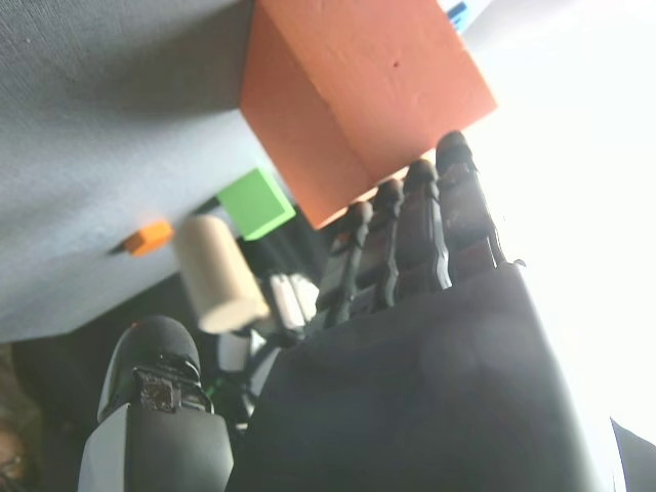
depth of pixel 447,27 185 mm
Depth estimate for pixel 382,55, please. 175 mm
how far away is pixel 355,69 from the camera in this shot 170 mm
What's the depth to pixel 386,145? 168 mm
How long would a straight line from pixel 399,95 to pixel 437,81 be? 26 mm
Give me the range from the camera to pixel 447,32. 185 mm
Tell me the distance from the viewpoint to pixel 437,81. 182 mm
